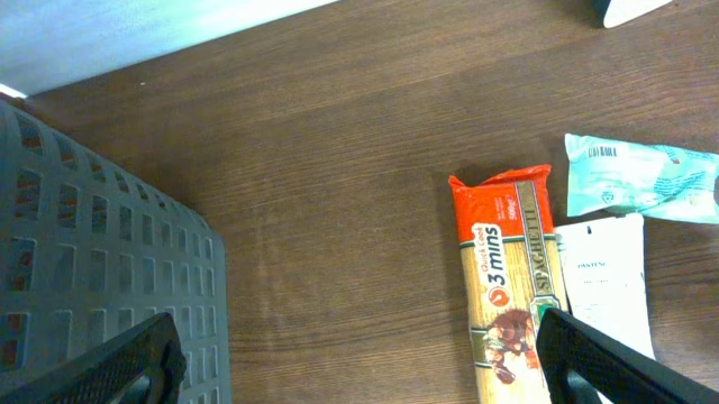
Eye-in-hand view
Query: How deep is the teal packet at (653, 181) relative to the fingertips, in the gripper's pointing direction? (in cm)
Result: 22.2
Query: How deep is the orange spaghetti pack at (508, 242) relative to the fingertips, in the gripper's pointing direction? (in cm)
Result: 20.3
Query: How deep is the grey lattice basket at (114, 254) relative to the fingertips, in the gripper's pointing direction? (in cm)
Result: 12.2
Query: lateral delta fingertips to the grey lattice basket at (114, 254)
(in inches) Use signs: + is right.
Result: -6.2
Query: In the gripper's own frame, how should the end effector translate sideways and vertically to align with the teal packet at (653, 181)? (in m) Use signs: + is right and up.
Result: [+0.256, -0.050]
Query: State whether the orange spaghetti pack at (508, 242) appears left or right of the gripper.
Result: right
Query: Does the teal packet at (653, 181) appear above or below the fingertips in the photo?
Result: above
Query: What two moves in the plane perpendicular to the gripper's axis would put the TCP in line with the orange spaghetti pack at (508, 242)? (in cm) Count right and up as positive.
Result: [+13.1, -10.1]
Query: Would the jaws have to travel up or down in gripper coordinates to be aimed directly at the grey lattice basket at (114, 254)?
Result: down
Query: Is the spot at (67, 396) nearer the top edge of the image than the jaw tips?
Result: no
